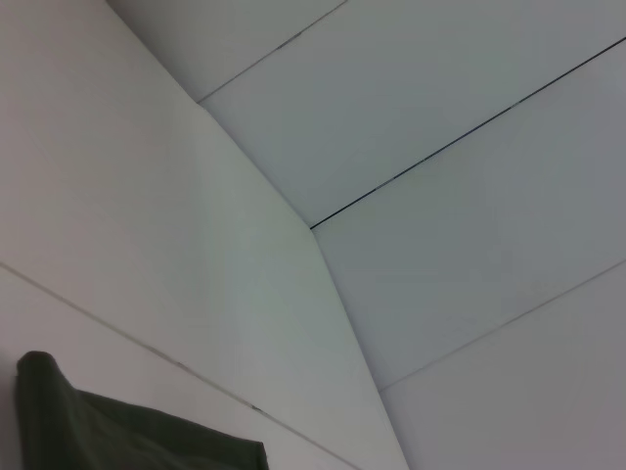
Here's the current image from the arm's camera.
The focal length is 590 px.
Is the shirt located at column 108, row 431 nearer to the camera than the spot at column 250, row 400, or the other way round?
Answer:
The shirt located at column 108, row 431.
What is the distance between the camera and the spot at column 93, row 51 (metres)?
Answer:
0.657 m.
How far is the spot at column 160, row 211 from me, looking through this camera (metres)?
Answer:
0.585 m.
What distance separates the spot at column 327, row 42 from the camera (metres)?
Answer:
0.961 m.
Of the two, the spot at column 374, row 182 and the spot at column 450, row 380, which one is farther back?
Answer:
The spot at column 374, row 182.
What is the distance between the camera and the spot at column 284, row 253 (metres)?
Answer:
0.934 m.
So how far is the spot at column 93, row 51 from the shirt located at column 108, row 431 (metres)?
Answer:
0.461 m.
